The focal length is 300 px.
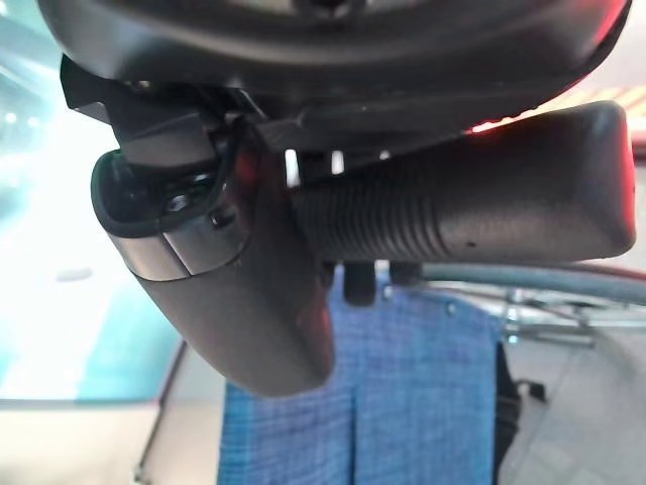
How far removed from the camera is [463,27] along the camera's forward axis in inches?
1.90

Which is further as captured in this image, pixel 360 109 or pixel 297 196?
pixel 297 196

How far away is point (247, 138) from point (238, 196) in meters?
0.013

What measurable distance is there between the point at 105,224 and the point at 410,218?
70mm

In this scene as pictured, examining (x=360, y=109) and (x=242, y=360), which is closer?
(x=360, y=109)

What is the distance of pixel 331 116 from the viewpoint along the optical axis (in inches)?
2.54

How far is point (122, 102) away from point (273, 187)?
0.034 meters

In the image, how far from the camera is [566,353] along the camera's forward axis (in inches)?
26.04

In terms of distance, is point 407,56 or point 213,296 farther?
point 213,296

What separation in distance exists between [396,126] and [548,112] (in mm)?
34

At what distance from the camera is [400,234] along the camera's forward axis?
0.258 ft

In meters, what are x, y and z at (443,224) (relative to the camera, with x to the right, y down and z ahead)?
(0.030, -0.007, 0.073)

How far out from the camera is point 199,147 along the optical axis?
6.4 cm

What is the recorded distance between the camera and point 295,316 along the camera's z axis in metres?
0.085

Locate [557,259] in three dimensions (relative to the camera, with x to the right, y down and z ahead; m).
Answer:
(0.055, 0.001, 0.070)

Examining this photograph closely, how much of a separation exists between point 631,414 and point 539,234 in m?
0.792

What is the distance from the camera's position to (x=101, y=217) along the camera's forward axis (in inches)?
2.57

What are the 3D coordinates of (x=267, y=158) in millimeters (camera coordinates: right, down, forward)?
(-13, -23, 74)

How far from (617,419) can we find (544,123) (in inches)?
31.69

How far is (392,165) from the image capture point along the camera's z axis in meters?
0.080

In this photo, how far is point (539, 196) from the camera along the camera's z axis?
0.064 metres
